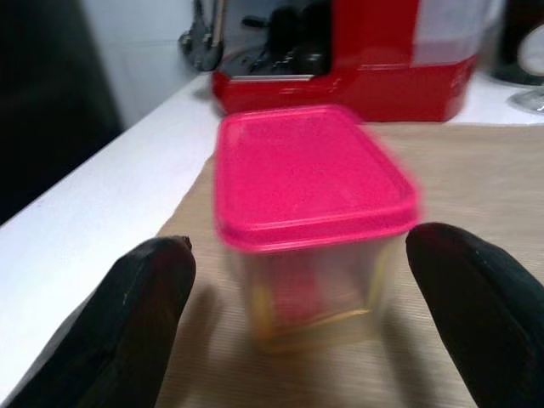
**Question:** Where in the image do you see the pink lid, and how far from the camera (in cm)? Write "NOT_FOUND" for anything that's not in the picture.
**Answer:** [309, 195], 12 cm

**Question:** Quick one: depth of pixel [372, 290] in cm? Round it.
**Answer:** about 15 cm

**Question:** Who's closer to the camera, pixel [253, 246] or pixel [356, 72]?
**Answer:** pixel [253, 246]

